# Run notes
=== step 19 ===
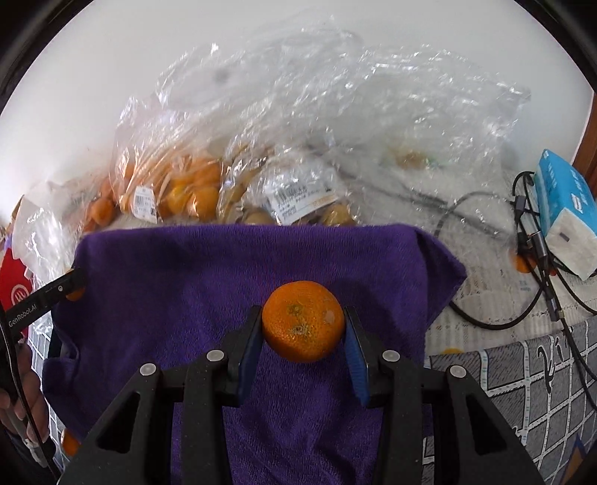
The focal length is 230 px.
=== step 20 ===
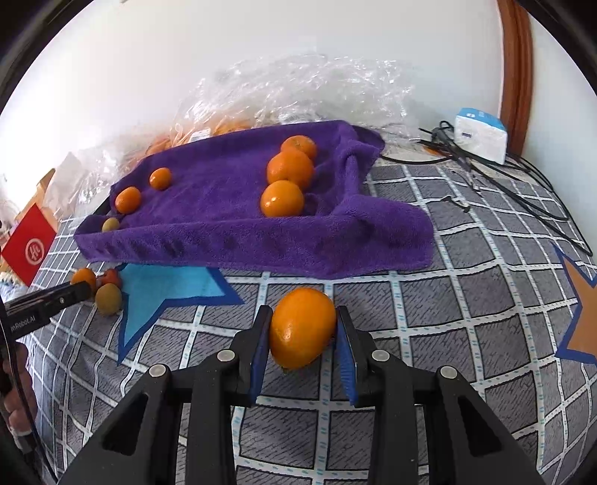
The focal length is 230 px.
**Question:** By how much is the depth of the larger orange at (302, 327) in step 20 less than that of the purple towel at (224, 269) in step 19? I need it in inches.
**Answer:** 2.4 inches.

